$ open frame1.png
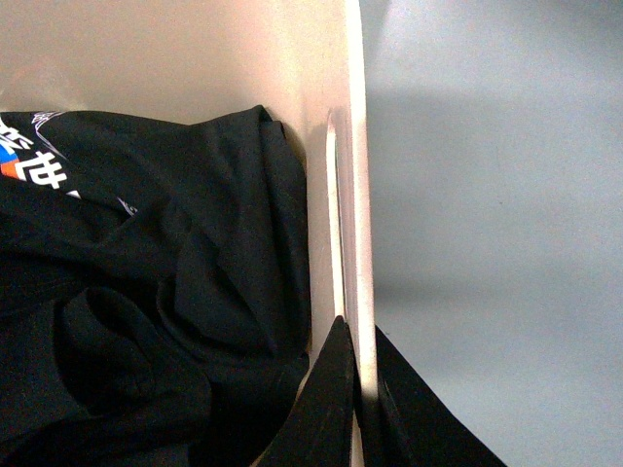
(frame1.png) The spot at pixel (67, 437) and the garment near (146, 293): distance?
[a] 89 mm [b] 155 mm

a

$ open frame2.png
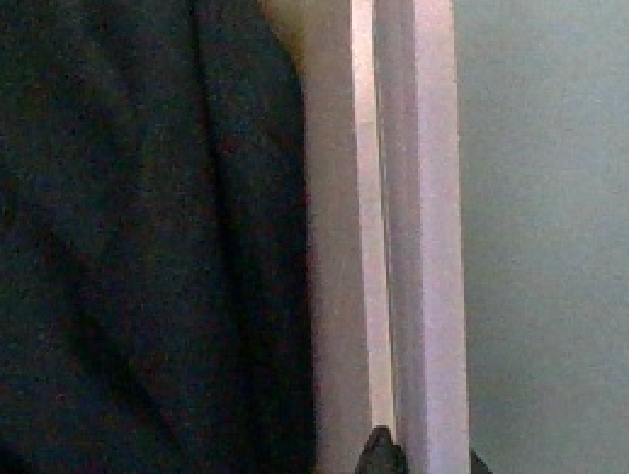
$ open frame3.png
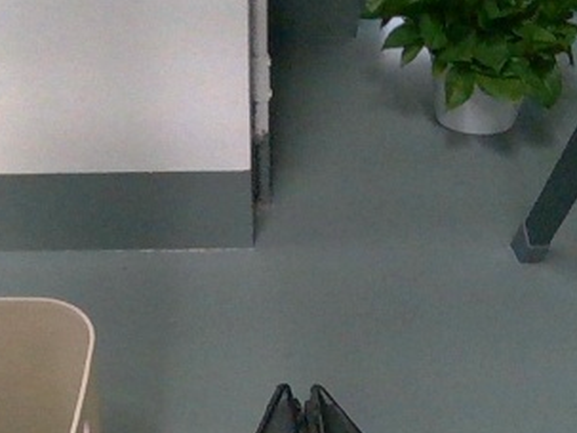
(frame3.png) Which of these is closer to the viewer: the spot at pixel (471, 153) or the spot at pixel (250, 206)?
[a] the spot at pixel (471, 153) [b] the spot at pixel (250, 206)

b

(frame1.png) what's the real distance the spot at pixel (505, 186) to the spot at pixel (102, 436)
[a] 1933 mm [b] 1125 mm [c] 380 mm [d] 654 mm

c

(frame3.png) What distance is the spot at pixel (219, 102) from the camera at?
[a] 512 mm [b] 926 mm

b

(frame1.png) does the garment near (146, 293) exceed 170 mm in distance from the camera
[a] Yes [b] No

a

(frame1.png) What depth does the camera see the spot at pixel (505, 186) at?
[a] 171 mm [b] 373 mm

b

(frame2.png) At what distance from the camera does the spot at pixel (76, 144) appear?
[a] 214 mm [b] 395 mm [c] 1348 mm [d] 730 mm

a

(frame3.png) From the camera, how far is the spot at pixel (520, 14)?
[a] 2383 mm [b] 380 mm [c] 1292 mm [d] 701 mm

c

